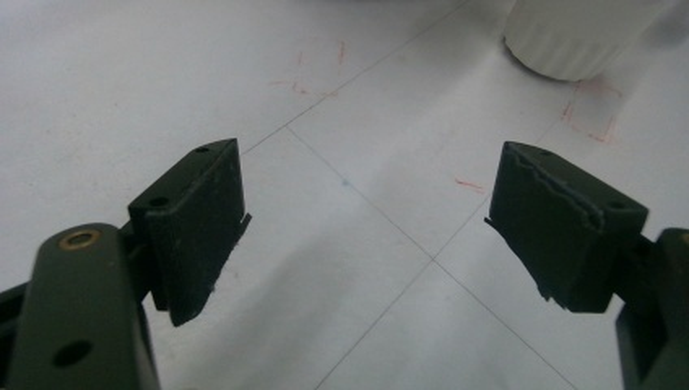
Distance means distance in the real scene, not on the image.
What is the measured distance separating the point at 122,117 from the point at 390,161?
0.128 m

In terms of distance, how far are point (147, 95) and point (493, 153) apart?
173 mm

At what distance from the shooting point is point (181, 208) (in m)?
0.075

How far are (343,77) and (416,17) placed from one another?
0.236 ft

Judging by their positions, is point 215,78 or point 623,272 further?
point 215,78

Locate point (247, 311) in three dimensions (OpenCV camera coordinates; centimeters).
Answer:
(-3.5, 4.2, 12.9)

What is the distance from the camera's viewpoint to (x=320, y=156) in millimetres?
164

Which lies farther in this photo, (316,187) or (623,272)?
(316,187)

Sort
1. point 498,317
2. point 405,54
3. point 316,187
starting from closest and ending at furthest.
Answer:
point 498,317 → point 316,187 → point 405,54

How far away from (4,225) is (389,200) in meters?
0.153

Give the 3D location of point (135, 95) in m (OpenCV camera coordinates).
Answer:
(-0.103, -0.049, 0.173)

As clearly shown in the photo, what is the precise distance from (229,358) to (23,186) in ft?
0.372

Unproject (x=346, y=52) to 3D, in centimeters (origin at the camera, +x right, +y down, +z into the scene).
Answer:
(0.1, -8.1, 19.9)

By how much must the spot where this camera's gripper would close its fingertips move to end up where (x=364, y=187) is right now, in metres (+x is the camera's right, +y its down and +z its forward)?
(0.004, 0.001, 0.051)

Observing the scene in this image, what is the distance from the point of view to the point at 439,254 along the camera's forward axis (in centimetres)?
14.6

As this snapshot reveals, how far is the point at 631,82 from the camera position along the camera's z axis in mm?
205

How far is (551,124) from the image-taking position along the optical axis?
0.185 m

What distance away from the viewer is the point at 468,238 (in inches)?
5.91

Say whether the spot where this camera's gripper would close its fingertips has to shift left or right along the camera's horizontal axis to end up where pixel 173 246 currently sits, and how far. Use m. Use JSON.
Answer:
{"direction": "left", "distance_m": 0.041}

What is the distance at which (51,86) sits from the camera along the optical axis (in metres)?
0.171

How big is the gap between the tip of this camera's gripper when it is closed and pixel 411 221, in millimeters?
53

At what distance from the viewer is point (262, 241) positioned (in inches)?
5.60

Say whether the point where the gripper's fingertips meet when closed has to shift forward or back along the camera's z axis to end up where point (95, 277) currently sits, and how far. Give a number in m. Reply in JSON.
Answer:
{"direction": "back", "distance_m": 0.046}

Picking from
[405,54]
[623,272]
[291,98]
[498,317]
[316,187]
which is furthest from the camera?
[405,54]

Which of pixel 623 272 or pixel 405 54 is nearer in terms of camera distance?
pixel 623 272

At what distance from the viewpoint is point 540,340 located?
0.132m

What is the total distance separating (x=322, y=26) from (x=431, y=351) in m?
0.182
